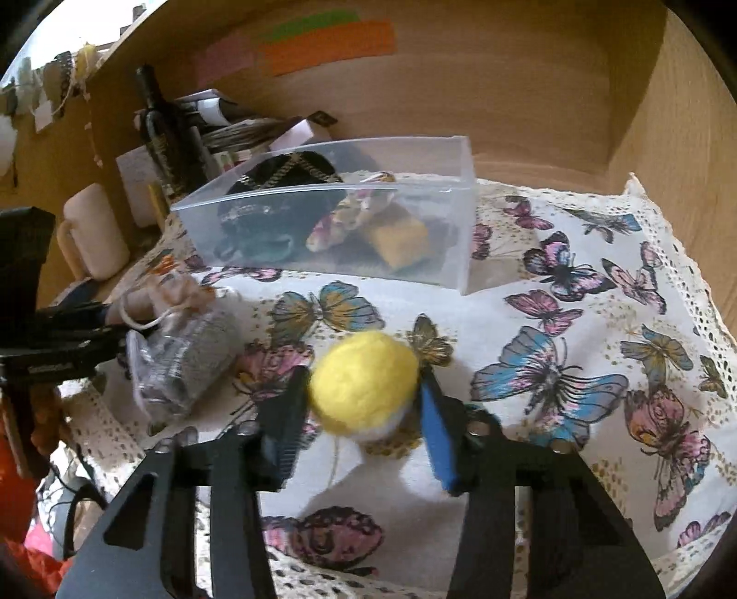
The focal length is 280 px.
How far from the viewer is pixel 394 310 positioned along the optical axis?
17.7 centimetres

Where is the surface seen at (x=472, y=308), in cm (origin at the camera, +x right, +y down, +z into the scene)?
(7.0, 0.1, 17.0)

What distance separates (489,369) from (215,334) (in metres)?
0.14

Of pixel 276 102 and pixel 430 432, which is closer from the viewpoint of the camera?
pixel 430 432

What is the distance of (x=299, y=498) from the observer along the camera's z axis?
9.4cm

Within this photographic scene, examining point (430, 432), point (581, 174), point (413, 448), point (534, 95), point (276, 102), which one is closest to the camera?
point (430, 432)

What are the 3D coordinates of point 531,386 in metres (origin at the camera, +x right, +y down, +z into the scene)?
(0.079, 0.038, 0.111)

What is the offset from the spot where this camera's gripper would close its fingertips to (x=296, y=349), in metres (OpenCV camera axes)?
(-0.040, -0.011, 0.034)

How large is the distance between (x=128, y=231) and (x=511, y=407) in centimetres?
58.0

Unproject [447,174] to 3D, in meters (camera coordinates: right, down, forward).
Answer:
(0.094, -0.145, 0.281)

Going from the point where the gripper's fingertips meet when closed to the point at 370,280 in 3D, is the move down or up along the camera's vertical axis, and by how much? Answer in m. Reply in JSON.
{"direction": "up", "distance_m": 0.055}

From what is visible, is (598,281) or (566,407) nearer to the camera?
(566,407)

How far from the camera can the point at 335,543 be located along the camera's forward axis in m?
0.07

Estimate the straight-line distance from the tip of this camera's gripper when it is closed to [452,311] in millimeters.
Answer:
76

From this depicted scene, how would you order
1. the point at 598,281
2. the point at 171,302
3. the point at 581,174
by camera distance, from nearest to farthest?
the point at 171,302, the point at 598,281, the point at 581,174

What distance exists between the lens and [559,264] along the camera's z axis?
0.616 feet

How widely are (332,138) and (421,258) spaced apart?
0.33 meters

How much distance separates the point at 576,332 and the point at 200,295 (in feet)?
0.72

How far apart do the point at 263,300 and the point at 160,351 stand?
94 millimetres

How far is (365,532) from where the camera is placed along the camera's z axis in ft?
0.24

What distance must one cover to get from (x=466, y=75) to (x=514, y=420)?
40.9 cm

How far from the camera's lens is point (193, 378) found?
0.394ft

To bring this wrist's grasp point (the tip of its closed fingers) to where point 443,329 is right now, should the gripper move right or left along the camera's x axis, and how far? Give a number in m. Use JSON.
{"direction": "right", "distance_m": 0.046}

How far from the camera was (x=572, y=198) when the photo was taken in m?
0.26

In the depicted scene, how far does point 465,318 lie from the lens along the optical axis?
0.17 m

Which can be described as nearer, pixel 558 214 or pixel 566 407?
pixel 566 407

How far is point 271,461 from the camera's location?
67mm
